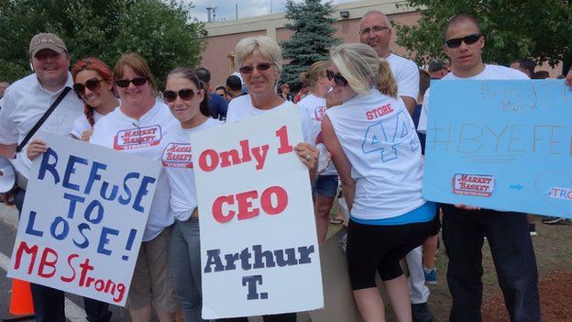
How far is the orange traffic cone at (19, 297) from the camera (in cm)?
411.7
